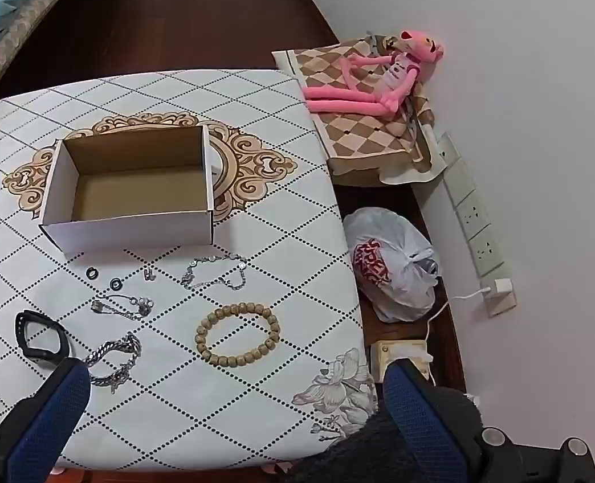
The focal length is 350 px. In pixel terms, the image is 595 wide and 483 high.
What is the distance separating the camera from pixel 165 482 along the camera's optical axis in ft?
1.91

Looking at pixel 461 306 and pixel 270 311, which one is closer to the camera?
pixel 270 311

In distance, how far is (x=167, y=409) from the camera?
293 mm

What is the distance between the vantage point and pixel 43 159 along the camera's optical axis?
391 millimetres

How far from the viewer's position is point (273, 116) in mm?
500

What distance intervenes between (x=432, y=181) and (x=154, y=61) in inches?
43.73

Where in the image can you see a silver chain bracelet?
(117,358)

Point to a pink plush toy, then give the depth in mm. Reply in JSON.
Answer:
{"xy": [382, 79], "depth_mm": 850}

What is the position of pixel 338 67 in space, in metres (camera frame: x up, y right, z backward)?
(0.503, 0.135, -0.932)

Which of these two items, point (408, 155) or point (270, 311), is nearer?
point (270, 311)

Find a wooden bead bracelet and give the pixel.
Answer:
(237, 335)

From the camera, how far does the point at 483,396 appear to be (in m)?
0.68

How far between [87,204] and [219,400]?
0.28 meters

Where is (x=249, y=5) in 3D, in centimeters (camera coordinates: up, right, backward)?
(124.2, -19.2, -153.7)

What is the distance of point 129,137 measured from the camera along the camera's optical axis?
1.179ft

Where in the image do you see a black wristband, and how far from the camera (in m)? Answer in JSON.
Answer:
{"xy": [41, 336], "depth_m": 0.292}

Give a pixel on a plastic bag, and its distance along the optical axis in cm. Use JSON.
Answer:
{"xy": [396, 267], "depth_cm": 73.7}

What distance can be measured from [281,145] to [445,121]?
535 millimetres

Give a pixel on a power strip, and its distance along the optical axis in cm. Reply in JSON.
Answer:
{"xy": [479, 227], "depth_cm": 71.7}

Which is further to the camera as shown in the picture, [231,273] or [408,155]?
[408,155]

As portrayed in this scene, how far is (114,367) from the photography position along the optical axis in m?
0.30

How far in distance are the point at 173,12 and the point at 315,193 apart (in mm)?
1564

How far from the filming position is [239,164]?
44.5cm
